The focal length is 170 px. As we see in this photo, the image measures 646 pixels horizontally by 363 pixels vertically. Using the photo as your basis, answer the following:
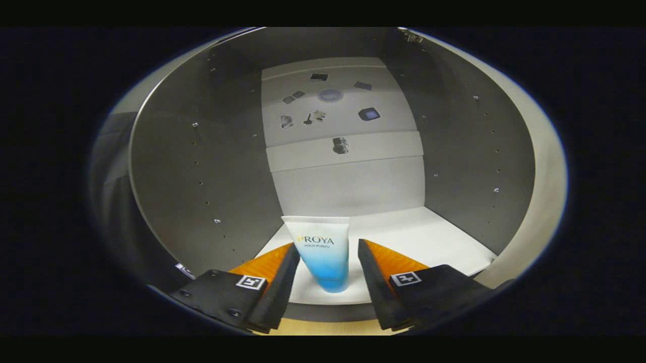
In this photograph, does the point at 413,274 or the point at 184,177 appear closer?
the point at 413,274

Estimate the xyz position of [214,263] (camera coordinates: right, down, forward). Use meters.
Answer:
(-0.166, 0.129, 0.180)

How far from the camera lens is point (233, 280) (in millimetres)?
70

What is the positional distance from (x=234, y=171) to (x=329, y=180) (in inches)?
10.07

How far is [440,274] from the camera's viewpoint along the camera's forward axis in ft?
0.225

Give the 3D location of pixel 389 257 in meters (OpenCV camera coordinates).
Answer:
(0.049, 0.061, 0.111)

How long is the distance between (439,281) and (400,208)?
43.4cm

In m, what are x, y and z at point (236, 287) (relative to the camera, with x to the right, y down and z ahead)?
(-0.049, 0.062, 0.064)

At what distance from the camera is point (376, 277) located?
0.278 feet

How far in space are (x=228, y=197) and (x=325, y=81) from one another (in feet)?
1.467

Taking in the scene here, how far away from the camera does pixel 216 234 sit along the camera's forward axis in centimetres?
20.7

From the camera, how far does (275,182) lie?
471 mm

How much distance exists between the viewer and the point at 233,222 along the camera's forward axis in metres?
0.259

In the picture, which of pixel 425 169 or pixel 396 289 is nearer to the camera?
pixel 396 289

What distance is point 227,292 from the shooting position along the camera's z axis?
0.057m

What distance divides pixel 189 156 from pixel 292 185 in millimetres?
320

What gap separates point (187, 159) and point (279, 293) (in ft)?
0.729

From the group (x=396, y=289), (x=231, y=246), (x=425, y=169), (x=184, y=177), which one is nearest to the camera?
(x=396, y=289)

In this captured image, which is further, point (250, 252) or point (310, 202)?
point (310, 202)

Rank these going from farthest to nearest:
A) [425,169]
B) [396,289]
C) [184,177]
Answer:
[425,169] → [184,177] → [396,289]

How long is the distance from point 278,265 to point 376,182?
398mm

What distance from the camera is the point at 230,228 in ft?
0.801

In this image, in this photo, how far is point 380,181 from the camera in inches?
17.71
